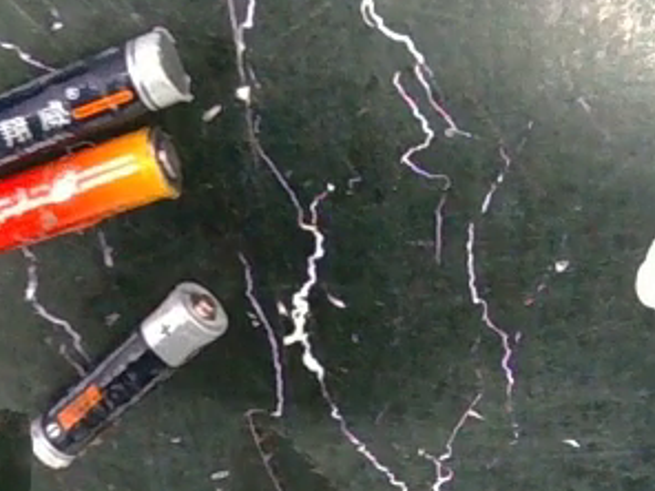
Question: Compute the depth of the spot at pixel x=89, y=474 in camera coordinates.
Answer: 17.1 cm

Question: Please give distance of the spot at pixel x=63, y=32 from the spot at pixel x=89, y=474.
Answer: 8.2 cm

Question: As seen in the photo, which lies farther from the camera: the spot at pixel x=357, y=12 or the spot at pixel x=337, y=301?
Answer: the spot at pixel x=337, y=301

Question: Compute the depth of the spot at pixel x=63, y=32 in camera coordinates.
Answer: 13.3 cm

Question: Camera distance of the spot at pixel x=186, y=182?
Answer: 14.3 cm

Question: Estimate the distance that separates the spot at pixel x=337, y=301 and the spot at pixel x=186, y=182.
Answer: 3.0 cm

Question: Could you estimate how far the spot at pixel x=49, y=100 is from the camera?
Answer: 12.9 cm

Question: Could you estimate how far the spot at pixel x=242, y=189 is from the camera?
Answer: 14.3 cm

